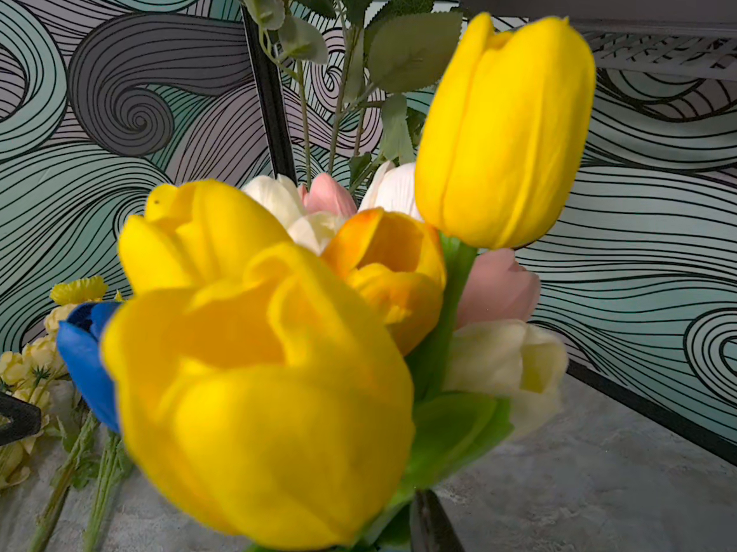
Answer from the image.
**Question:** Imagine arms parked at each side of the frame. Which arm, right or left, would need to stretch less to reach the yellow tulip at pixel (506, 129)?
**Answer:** right

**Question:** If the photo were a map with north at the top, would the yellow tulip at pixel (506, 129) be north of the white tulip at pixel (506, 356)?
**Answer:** yes

